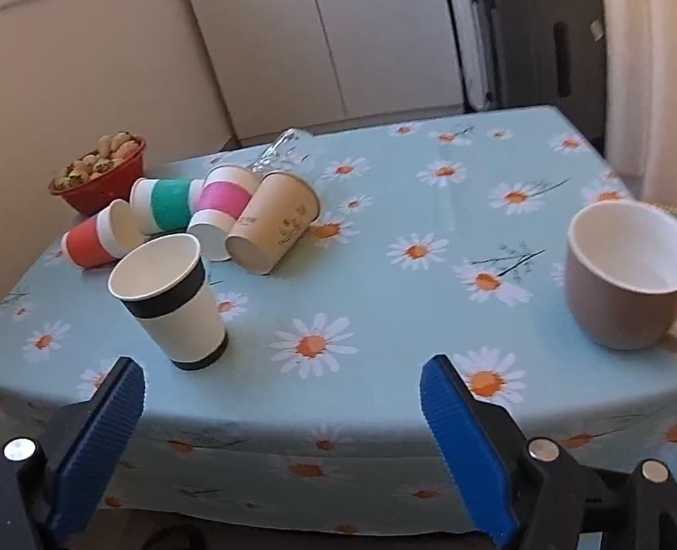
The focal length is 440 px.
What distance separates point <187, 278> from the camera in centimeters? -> Roughly 28.0 cm.
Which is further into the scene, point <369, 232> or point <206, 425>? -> Point <369, 232>.
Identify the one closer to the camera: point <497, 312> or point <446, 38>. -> Point <497, 312>.
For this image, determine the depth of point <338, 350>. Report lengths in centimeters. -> Roughly 32.0 cm.
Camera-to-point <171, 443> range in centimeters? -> Roughly 31.8 cm.
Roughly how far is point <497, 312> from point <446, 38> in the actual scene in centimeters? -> Roughly 153.6 cm.
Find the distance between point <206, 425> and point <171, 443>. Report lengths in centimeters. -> Roughly 5.6 cm.
